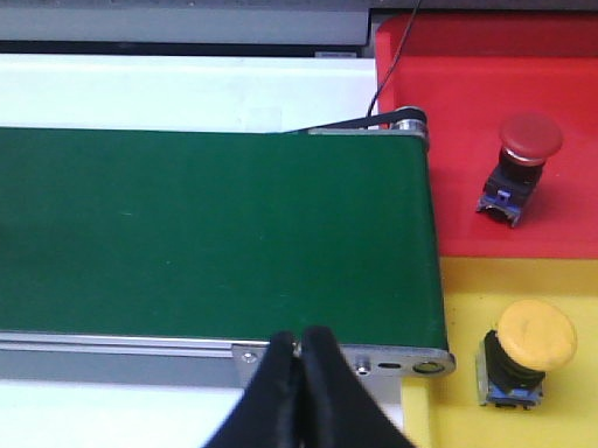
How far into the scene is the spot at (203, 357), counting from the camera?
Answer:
approx. 318 mm
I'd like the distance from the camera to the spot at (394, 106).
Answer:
approx. 451 mm
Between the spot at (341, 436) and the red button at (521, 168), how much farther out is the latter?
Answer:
approx. 294 mm
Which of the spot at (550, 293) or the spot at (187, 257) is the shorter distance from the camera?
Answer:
the spot at (187, 257)
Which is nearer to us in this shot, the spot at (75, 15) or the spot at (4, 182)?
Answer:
the spot at (4, 182)
